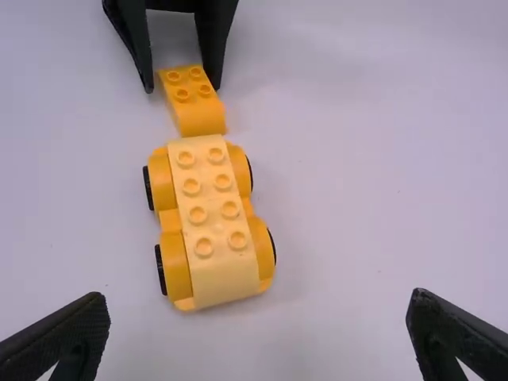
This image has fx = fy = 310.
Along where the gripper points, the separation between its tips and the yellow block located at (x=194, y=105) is 5.4 inches.
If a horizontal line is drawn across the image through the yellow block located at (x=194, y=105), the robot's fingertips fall below it.
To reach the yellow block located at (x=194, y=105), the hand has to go left.
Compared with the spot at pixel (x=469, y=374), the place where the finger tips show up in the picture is higher.
